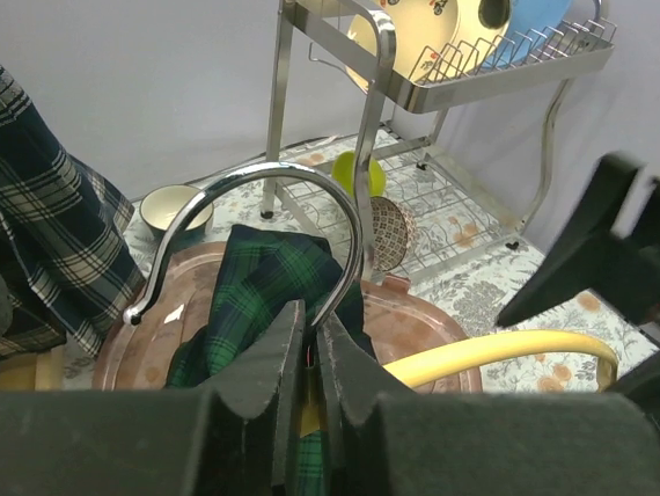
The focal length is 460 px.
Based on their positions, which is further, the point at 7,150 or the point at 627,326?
the point at 627,326

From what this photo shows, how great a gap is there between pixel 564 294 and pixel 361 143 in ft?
0.97

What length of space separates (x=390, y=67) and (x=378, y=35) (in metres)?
0.03

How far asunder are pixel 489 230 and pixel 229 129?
21.31 inches

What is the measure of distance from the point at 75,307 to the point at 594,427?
521 millimetres

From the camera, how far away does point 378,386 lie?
8.1cm

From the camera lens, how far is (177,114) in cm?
78.5

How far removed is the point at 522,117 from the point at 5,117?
2.602 ft

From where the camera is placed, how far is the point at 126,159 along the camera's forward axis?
30.70 inches

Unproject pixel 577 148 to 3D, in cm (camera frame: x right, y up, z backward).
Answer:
(42.6, 17.1, -79.7)

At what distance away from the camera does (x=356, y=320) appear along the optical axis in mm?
601

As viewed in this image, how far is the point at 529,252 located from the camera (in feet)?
2.87

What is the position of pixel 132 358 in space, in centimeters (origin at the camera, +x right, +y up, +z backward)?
(-23.0, -12.9, -51.7)

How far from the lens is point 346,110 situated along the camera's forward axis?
1.04m

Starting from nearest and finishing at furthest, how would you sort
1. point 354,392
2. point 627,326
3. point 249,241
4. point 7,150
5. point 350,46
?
1. point 354,392
2. point 7,150
3. point 350,46
4. point 249,241
5. point 627,326

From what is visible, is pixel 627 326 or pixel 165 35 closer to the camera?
pixel 165 35

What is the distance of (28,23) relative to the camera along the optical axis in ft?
1.88

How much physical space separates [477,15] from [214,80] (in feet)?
1.44

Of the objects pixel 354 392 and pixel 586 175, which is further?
pixel 586 175

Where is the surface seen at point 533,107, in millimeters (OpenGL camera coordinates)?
(357, 247, -812)

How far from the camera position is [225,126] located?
0.86 metres

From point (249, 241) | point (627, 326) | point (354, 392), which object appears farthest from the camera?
point (627, 326)

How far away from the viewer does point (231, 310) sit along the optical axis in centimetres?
48.6
